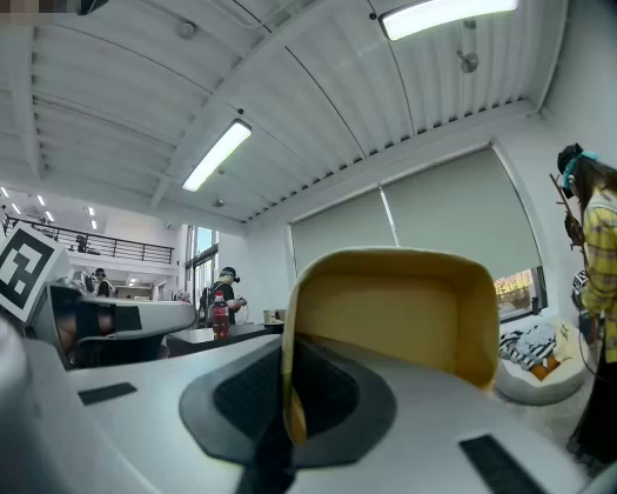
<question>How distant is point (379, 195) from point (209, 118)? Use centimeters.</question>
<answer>about 240.0 cm</answer>
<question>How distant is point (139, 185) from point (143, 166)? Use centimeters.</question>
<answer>about 50.9 cm</answer>
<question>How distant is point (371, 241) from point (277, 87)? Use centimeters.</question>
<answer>about 219.4 cm</answer>
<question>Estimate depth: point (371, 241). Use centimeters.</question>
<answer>about 251.6 cm</answer>
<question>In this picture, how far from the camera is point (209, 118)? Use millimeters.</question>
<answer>about 1385 mm</answer>
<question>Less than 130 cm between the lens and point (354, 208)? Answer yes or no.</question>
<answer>no</answer>
